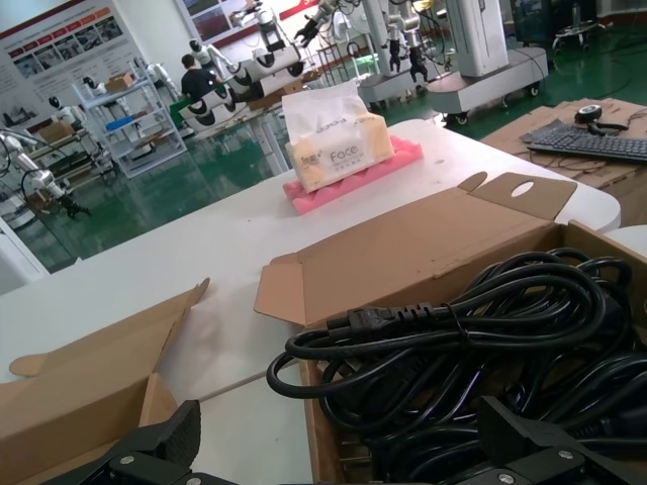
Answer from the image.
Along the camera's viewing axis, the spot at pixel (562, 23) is 271.1 centimeters out.
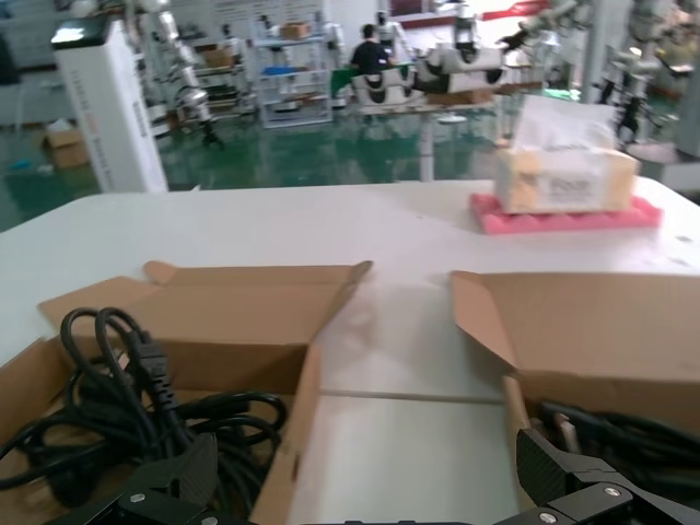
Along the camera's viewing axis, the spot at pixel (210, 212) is 78.7 centimeters out.
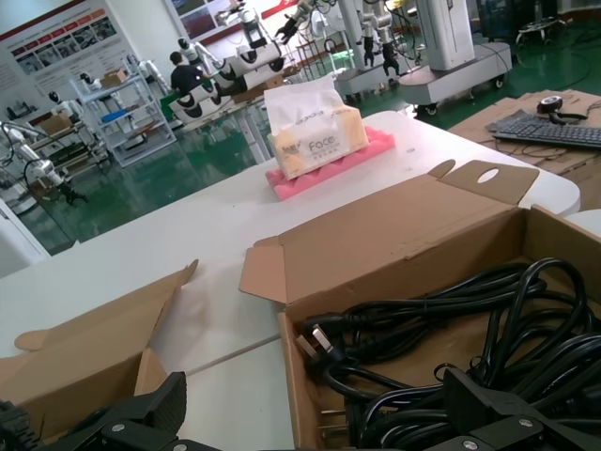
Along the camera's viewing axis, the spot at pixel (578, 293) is 26.1 centimeters out.
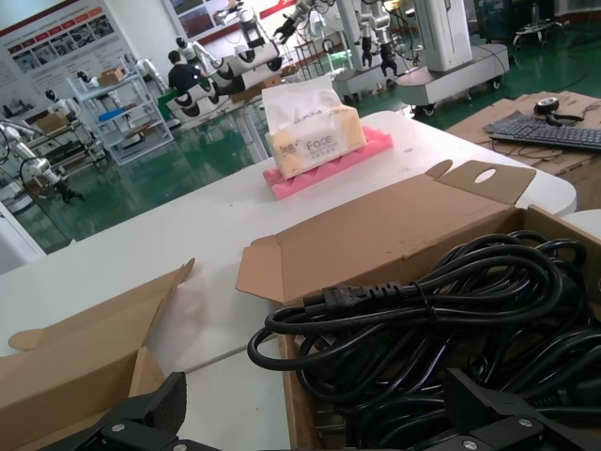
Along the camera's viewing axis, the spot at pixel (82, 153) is 579.0 centimeters out.
